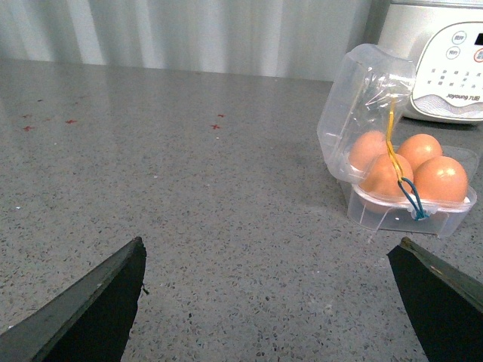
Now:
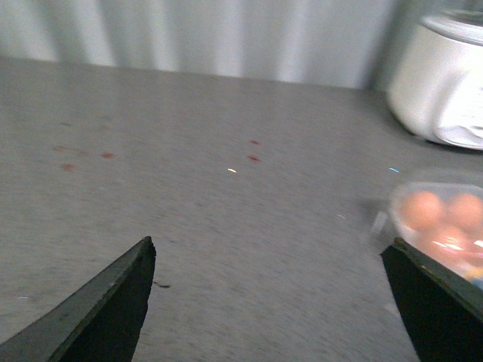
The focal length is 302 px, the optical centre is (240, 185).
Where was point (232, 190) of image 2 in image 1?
[187, 149]
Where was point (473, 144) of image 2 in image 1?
[452, 115]
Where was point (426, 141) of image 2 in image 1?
[402, 118]
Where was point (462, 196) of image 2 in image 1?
[418, 135]
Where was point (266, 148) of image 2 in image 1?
[233, 121]
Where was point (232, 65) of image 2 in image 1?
[217, 61]
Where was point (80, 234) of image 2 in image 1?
[18, 177]
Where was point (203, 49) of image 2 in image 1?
[188, 46]
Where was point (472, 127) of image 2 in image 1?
[447, 96]
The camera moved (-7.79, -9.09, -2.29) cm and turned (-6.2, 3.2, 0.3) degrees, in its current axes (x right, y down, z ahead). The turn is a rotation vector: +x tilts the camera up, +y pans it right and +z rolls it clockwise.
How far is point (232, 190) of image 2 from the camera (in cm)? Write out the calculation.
In image 1: (187, 149)
Lens distortion: small
Corrected for the turn = (187, 149) rotated by (6.2, -3.2, -0.3) degrees = (168, 115)
Disparity in y = 115 - 190 = -75 px
Pixels from centre = 115 - 185 = -70 px
Depth = (focal length × move down - pixels from centre × move ahead) / disparity = (302 × (-9.09) - (-70) × (-2.29)) / (-75) = (-2745.18 - 160.3) / (-75) = -2905.48 / (-75) = 38.7 cm
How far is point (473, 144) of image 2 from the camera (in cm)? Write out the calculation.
In image 1: (452, 115)
Lens distortion: small
Corrected for the turn = (452, 115) rotated by (6.2, -3.2, -0.3) degrees = (433, 82)
Disparity in y = 82 - 144 = -62 px
Pixels from centre = 82 - 185 = -103 px
Depth = (focal length × move down - pixels from centre × move ahead) / disparity = (302 × (-9.09) - (-103) × (-2.29)) / (-62) = (-2745.18 - 235.87) / (-62) = -2981.05 / (-62) = 48.1 cm
